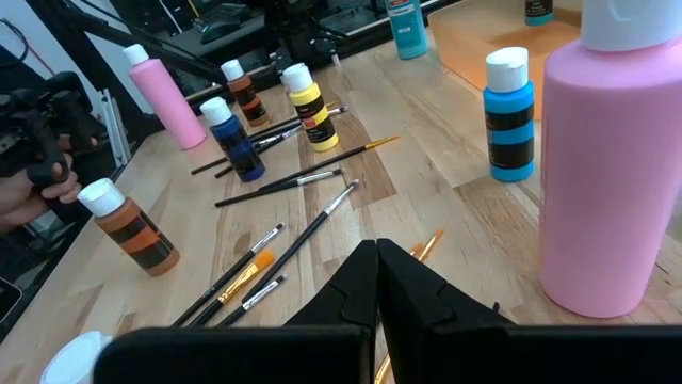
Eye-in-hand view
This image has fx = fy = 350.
Which way should the end effector shift to line up with the tall pink bottle @ (612, 160), left or right?
Right
If the gripper moves 50 mm in the direction it points, is it still short of the tall pink bottle @ (612, 160), or not? Return a boolean.
False
In the gripper's own frame, where vertically is the tall pink bottle @ (612, 160) compared with the gripper's line of pointing? In millimeters, please.
22 mm up
